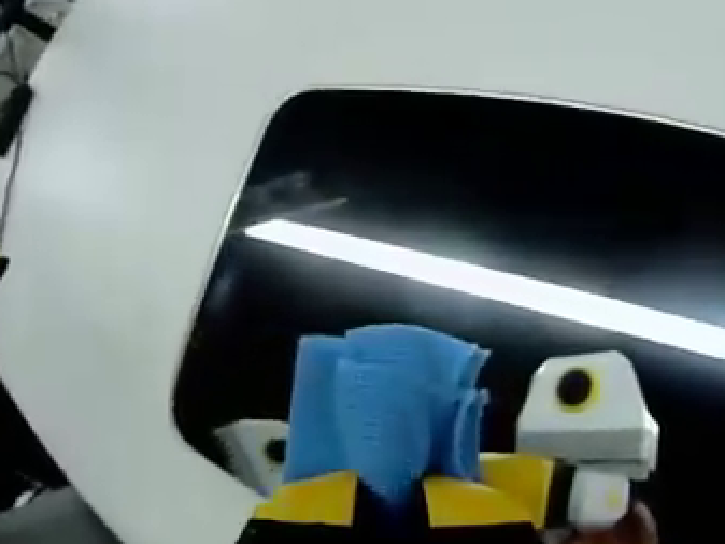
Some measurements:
For the surface at 476,302 versus the surface at 196,340, the deeper object is the surface at 196,340.
Of the surface at 558,3 and the surface at 657,338, the lower depth value goes to the surface at 657,338.
The camera depth at the surface at 222,13 is 25 centimeters.
The straight-line distance between the surface at 635,405 and the surface at 558,3 is 15 centimeters.
In this image, the depth of the surface at 368,469 is roughly 10 centimeters.
The range from the camera to the surface at 635,405 is 10 centimeters.
